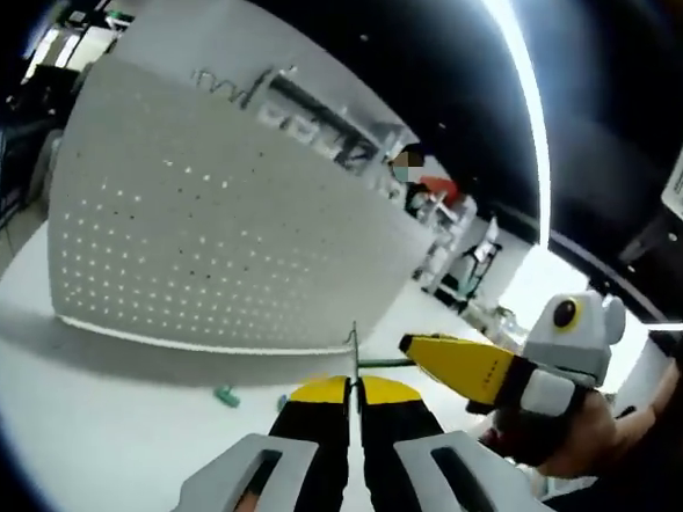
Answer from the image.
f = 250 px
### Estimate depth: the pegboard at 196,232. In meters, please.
Its depth is about 0.277 metres.

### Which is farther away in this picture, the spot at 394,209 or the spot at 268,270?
The spot at 394,209 lies farther out.

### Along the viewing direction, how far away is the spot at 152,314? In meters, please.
It's roughly 0.285 metres from the lens.

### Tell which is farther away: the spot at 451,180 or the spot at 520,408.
The spot at 451,180, I'd say.

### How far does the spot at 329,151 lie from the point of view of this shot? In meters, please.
Approximately 2.315 metres.

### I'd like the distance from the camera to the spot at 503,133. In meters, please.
2.388 metres from the camera.

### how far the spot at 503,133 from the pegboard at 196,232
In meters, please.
Best guess: 3.463 metres.

